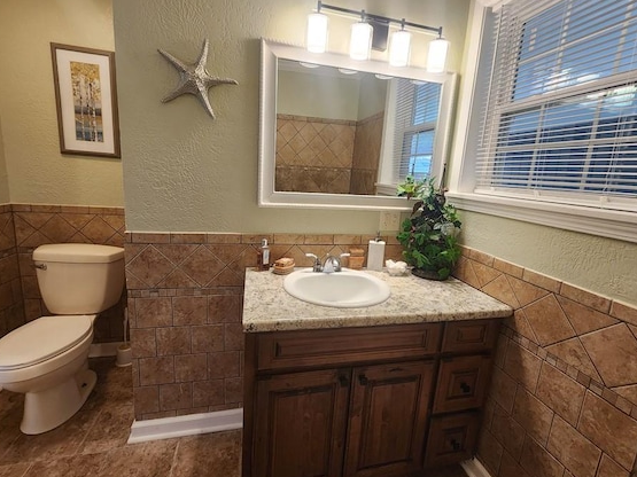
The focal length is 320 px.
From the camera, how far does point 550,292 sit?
44.3 inches

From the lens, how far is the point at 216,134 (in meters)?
1.46

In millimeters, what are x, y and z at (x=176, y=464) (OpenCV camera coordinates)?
(-664, 1065, 1521)

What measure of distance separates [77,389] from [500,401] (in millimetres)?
2183

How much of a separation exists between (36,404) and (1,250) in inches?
35.9

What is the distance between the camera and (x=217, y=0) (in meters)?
1.36

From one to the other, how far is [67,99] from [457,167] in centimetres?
228

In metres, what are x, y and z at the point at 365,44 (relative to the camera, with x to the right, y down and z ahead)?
(0.22, -0.89, 1.42)

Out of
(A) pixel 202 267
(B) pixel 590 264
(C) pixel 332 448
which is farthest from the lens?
(A) pixel 202 267

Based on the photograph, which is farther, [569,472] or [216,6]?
[216,6]

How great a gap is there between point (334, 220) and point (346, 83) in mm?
690

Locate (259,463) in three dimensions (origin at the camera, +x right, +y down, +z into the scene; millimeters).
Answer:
(-213, 834, 1183)

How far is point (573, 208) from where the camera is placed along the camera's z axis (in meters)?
1.02

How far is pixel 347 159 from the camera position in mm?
1615

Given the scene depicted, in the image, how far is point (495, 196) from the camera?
1.40 metres

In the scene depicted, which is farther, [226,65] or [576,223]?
[226,65]

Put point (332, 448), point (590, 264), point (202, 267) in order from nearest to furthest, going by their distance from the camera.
point (590, 264) < point (332, 448) < point (202, 267)

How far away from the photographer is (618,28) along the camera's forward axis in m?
0.95

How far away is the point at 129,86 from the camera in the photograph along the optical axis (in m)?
1.36

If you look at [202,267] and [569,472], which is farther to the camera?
[202,267]

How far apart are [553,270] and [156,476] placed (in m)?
1.88

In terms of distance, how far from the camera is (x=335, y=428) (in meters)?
1.23

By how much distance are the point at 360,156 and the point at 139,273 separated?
4.01 feet
